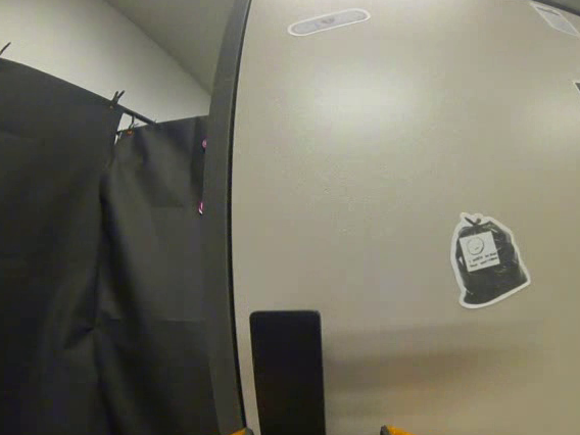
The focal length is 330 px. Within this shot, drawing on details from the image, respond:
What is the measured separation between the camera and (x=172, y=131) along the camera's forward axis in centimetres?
118.4

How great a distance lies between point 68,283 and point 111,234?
21.8cm

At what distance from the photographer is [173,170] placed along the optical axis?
1.081 meters

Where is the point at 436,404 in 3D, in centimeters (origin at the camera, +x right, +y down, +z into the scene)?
(6.8, 9.7, 12.0)

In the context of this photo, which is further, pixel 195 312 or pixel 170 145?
pixel 170 145

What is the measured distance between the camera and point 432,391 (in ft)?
0.403

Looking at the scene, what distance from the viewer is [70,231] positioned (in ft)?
2.790

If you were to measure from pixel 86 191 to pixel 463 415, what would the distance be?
1.138 m

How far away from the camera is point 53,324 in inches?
27.12

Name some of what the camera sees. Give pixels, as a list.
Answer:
- glossy bag-shaped sticker [489,262]

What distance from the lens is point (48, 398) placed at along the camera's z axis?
0.558 metres

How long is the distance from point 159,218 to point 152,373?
51.4 centimetres

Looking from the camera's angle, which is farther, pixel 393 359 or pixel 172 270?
pixel 172 270

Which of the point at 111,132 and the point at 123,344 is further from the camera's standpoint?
the point at 111,132

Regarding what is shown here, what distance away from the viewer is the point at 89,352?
2.401 feet

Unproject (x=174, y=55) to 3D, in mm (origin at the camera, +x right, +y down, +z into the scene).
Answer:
(-815, -1349, 1991)

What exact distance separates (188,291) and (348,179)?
0.784 metres

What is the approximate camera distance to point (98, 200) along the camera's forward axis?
98.9 centimetres
